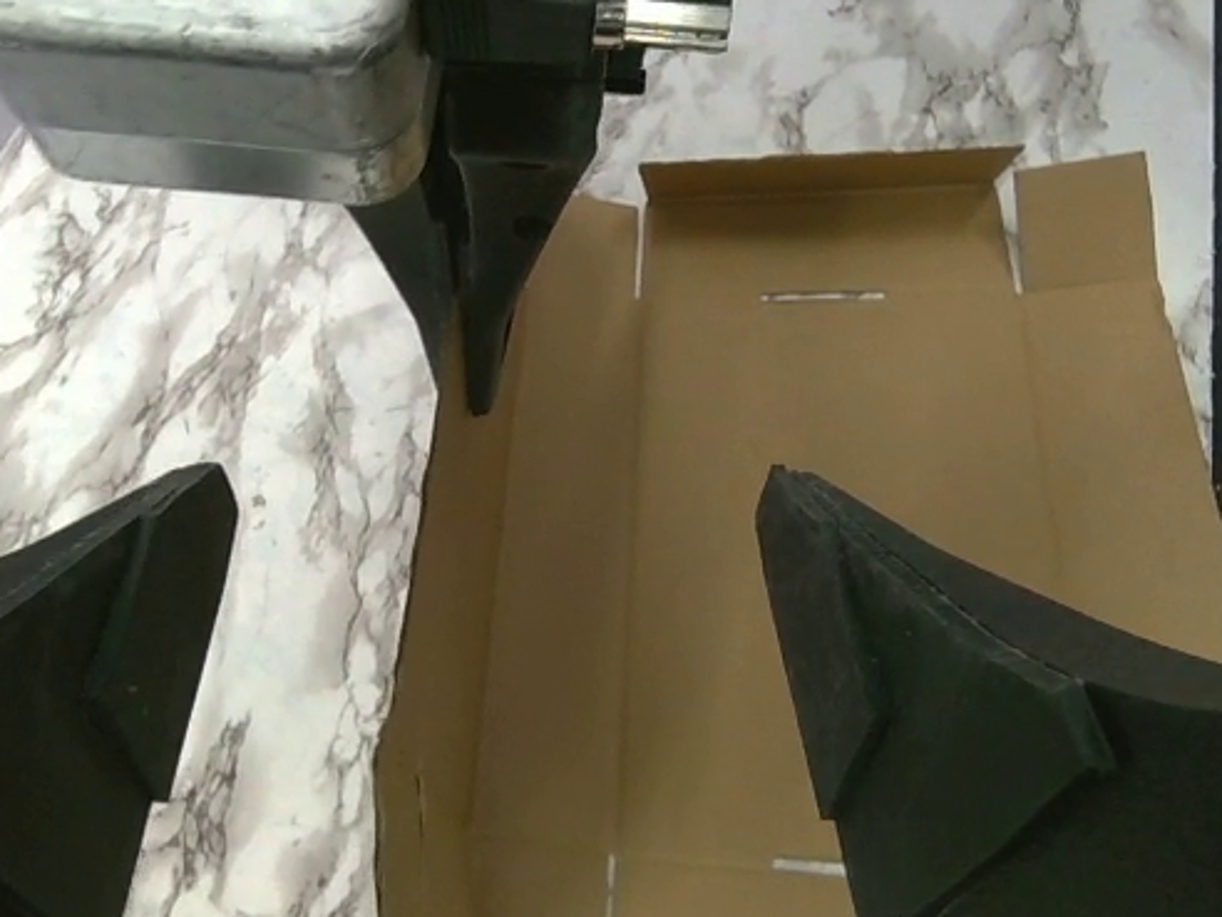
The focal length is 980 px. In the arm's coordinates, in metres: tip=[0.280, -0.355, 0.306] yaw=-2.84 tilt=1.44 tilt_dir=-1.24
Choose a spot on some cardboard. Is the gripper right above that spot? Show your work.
Cardboard: at (592, 776)
Going straight down, the gripper lands at: (659, 792)
Error right in the picture ≈ -0.026 m
Error up in the picture ≈ 0.007 m
Picture right, in the arm's axes = (cos(yaw), sin(yaw)) = (cos(-2.84), sin(-2.84)) = (-0.955, -0.297)
Picture up, in the arm's axes = (-sin(yaw), cos(yaw)) = (0.297, -0.955)
Move = error right × picture right + error up × picture up = -0.026 × (-0.955, -0.297) + 0.007 × (0.297, -0.955) = (0.027, 0.001) m
Goal = tip + move = (0.280, -0.355) + (0.027, 0.001) = (0.307, -0.354) m
Length of the move = √(0.027² + 0.001²) = 0.027 m
Lined up (within 0.02 m)? 0.027 ≥ 0.02, so no
